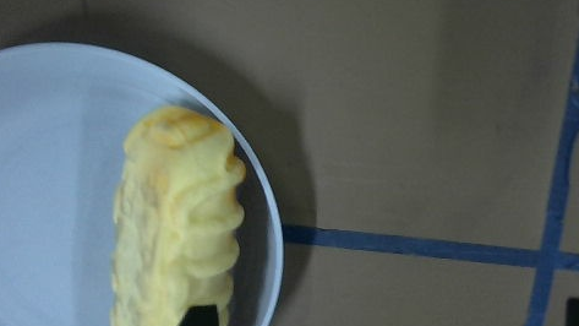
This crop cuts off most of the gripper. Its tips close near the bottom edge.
The approach depth from the fingertips to the bread is about 3 inches.
With respect to the gripper tips, the lateral displacement of the bread is 3 inches left.
